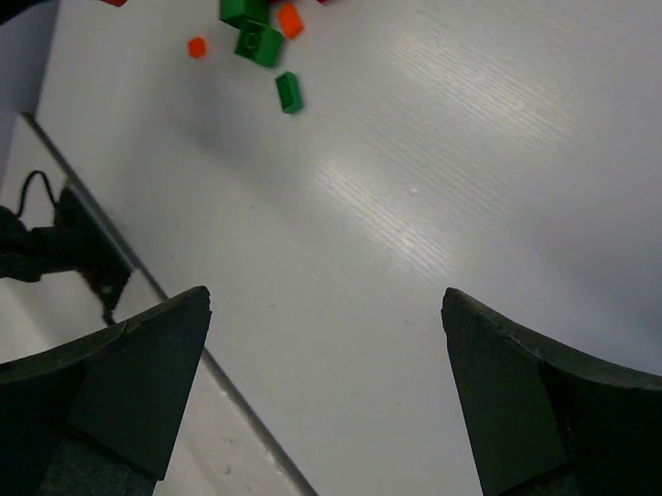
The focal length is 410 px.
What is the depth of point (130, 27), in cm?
48.7
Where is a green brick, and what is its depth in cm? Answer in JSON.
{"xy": [286, 83], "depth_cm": 34.8}
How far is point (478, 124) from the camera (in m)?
0.273
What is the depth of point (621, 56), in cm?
22.7
